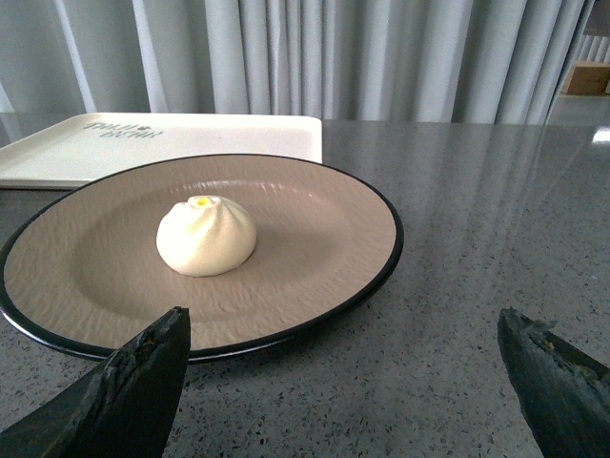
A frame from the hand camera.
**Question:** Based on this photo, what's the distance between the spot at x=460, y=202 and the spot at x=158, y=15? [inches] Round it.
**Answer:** approximately 21 in

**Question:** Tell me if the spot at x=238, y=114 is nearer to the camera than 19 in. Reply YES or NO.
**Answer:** NO

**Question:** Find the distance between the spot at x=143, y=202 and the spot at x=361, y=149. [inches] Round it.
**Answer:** approximately 13 in

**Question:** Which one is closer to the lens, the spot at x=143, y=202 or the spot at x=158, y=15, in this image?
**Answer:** the spot at x=143, y=202

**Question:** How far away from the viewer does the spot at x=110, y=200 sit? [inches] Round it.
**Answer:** approximately 11 in

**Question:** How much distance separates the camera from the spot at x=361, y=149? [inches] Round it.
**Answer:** approximately 20 in

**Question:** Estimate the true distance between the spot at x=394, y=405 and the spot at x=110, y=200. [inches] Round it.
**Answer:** approximately 9 in

